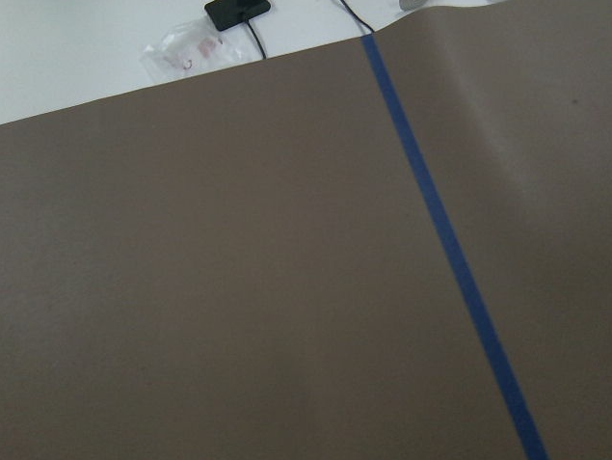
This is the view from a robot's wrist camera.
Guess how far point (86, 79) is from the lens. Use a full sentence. Measured from the camera, point (86, 79) is 557 millimetres away.
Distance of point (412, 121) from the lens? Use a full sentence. From the look of it, point (412, 121) is 328 millimetres from the camera.
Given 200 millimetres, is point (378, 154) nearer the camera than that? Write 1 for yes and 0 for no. 0
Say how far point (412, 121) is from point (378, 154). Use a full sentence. The real-world distance between point (412, 121) and point (378, 154) is approximately 37 millimetres.
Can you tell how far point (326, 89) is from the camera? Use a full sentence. Measured from the camera, point (326, 89) is 353 millimetres away.
